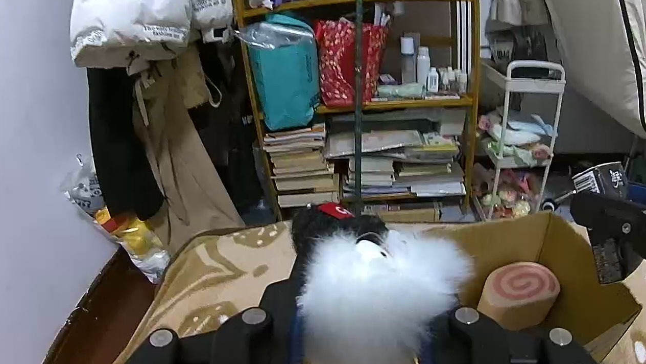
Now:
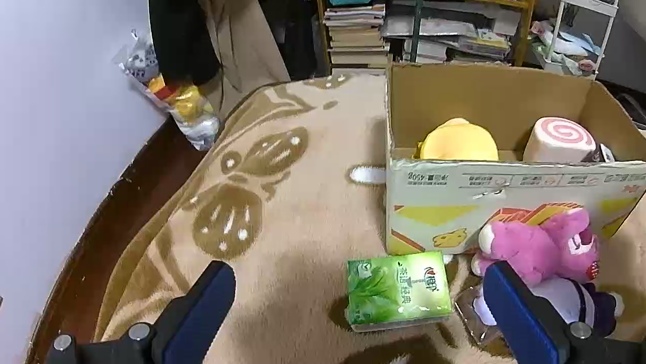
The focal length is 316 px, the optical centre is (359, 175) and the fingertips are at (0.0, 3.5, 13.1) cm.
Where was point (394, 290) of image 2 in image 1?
out of view
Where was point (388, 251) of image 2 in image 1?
out of view
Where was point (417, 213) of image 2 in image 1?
out of view
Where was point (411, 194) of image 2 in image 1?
out of view
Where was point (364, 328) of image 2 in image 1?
out of view
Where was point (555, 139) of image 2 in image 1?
[510, 298]
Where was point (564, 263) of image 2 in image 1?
out of view
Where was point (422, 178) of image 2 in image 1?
out of view
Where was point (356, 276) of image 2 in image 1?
out of view
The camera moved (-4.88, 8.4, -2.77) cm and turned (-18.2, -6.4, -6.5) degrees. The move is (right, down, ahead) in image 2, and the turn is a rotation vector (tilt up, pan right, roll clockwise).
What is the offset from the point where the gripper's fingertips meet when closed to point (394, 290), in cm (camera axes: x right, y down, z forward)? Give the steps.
Match in image 1: out of view, so can't triangulate
Estimated depth ~ 21.5 cm
Right of the camera ~ 2.5 cm
Down from the camera ~ 8.3 cm
From the fingertips = (right, down, depth) - fingertips = (2.5, 8.3, 21.5) - (0.0, 3.5, 13.1) = (2.5, 4.8, 8.4) cm
If I closed now, would that point be between the fingertips? no
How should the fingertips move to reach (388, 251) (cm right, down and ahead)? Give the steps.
Match in image 1: out of view, so can't triangulate
Estimated depth ~ 26.4 cm
Right of the camera ~ 2.5 cm
Down from the camera ~ 6.5 cm
From the fingertips = (right, down, depth) - fingertips = (2.5, 6.5, 26.4) - (0.0, 3.5, 13.1) = (2.5, 3.0, 13.3) cm
If I closed now, would that point be between the fingertips? no
